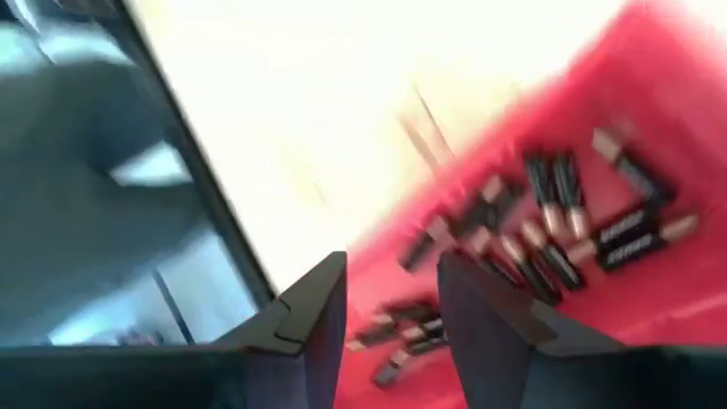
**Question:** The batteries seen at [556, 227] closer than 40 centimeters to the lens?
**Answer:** yes

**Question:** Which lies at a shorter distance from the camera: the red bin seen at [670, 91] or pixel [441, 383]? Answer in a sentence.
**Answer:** Of the red bin seen at [670, 91] and pixel [441, 383], the one in front from the camera's view is the red bin seen at [670, 91].

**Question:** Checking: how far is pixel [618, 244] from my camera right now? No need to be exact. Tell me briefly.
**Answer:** Pixel [618, 244] lies at roughly 18 centimeters from the camera.

